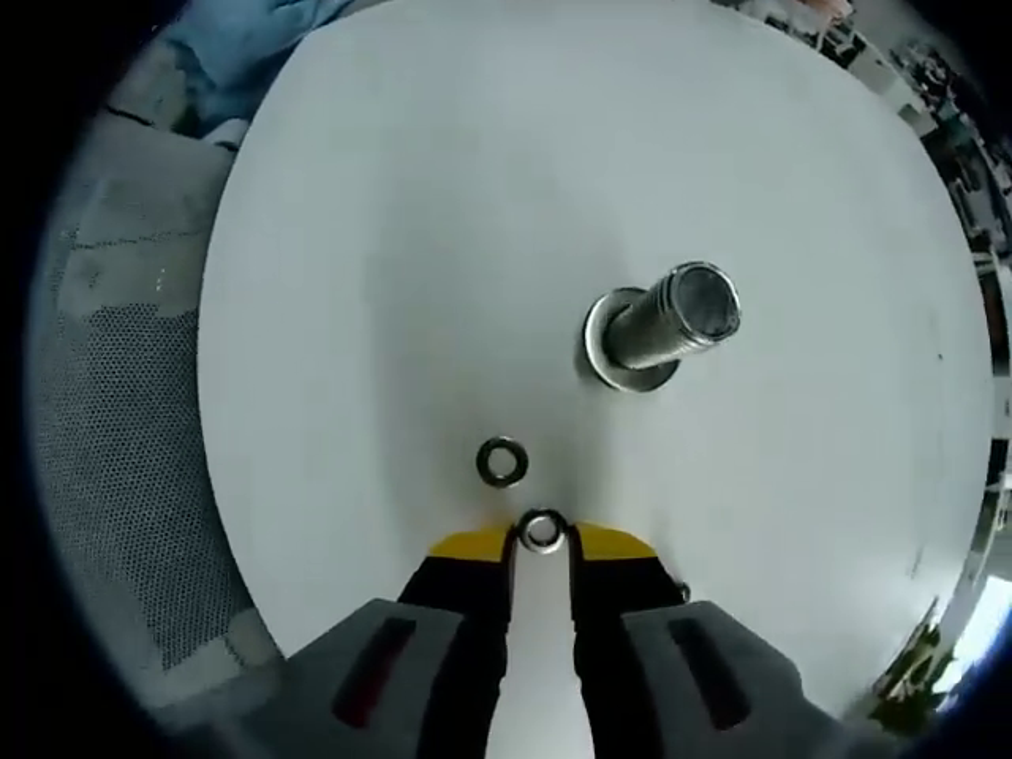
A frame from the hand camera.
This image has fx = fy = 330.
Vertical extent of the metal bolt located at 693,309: 6.5 cm
